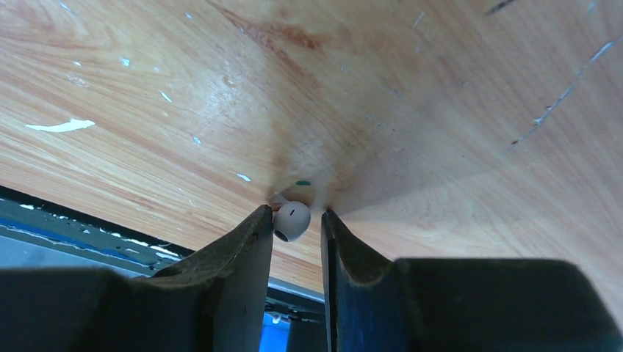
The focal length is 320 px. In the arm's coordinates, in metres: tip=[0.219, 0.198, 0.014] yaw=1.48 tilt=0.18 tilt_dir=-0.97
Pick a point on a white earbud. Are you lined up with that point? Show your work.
White earbud: pixel (292, 218)
Going straight down, the gripper lands at: (295, 212)
Offset right in the image ≈ -0.001 m
Offset up in the image ≈ 0.004 m
Image right, in the arm's axes = (cos(yaw), sin(yaw)) = (cos(1.48), sin(1.48)) = (0.091, 0.996)
Image up, in the arm's axes = (-sin(yaw), cos(yaw)) = (-0.996, 0.091)
Move = offset right × image right + offset up × image up = -0.001 × (0.091, 0.996) + 0.004 × (-0.996, 0.091) = (-0.004, -0.001) m
New position = tip + move = (0.219, 0.198) + (-0.004, -0.001) = (0.215, 0.197) m
Distance to move = √((-0.004)² + (-0.001)²) = 0.004 m
Lined up (within 0.02 m)? 0.004 < 0.02, so yes
